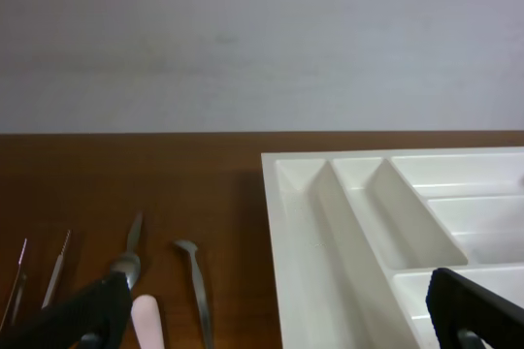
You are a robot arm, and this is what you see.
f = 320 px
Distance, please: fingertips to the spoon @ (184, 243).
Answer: 277 millimetres
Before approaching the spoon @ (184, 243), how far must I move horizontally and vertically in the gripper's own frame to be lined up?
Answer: 107 millimetres left, 149 millimetres down
